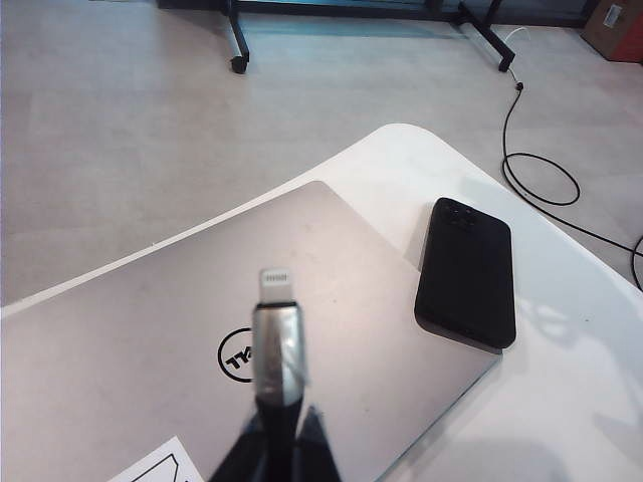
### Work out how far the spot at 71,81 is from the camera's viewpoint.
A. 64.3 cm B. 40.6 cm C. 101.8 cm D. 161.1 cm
D

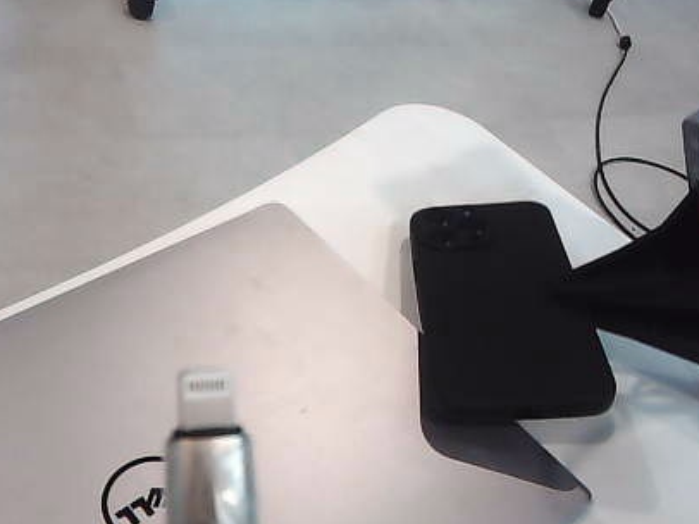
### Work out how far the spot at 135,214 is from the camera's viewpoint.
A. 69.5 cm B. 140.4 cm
B

